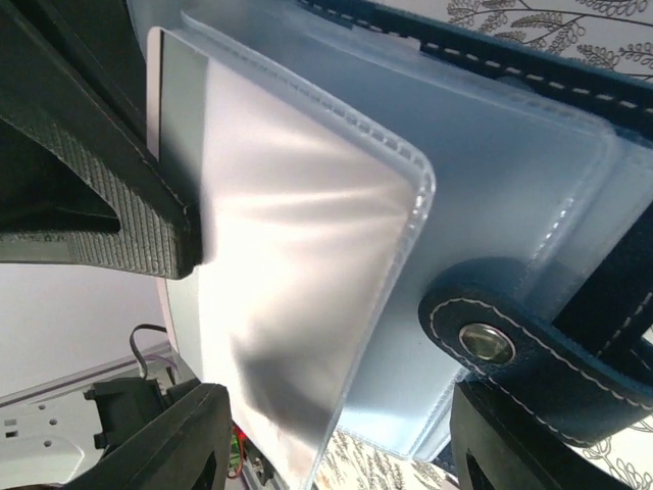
(1) I need to know if the surface at (227, 20) is closer than 20 centimeters to the camera. Reply YES or NO.
Solution: YES.
(2) Tell me: the surface at (133, 388) or the surface at (618, 162), which is nearer the camera? Tell me briefly.
Solution: Going with the surface at (618, 162).
(3) Is the surface at (11, 282) at a shallower depth than the surface at (176, 436)? Reply YES or NO.
Solution: NO.
